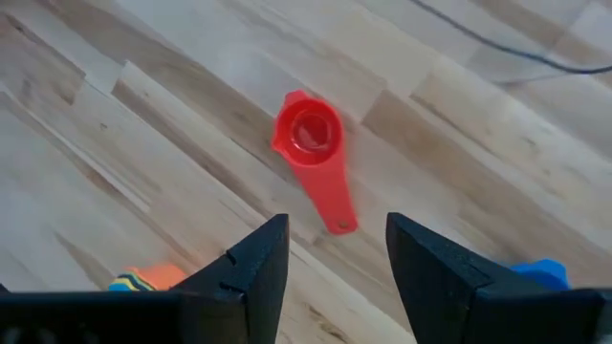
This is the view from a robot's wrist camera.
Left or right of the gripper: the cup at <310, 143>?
left
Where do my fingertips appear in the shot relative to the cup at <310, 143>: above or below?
below
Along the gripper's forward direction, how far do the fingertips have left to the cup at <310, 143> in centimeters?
approximately 19 centimetres
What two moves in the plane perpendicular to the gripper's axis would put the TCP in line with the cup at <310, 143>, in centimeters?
left by 1 centimetre, down by 2 centimetres
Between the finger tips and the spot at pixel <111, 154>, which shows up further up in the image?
the spot at pixel <111, 154>
